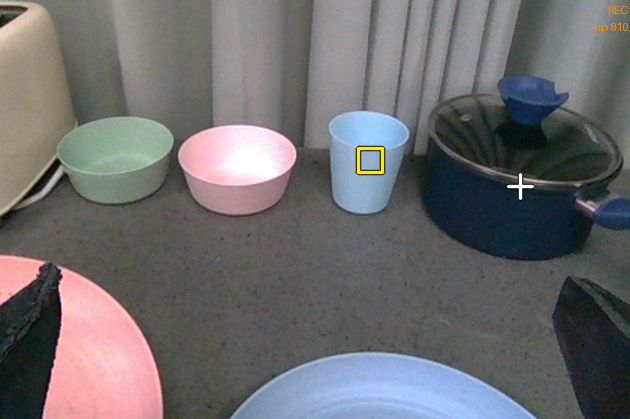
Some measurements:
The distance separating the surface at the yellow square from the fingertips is 44.7 centimeters.
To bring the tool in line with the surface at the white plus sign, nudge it right.
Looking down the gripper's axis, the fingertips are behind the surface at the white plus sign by 33.0 centimeters.
